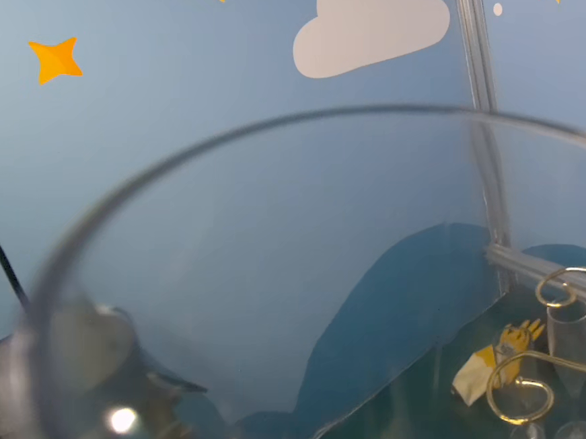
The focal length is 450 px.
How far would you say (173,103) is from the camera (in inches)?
27.02

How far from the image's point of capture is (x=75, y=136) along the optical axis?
659 mm

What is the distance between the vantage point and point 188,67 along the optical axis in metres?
0.683

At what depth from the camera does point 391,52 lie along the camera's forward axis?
772 mm

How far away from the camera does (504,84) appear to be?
79.5 centimetres

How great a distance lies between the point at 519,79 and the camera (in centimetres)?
75.5

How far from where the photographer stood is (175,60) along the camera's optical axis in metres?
0.676

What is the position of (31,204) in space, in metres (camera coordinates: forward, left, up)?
(0.660, 0.318, 0.020)

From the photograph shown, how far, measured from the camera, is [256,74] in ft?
2.337

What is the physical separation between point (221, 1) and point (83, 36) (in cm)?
18.1

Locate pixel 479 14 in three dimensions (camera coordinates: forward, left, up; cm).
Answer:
(78.2, -34.9, 35.9)

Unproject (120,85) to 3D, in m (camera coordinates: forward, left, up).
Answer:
(0.663, 0.217, 0.169)

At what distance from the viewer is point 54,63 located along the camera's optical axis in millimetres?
638
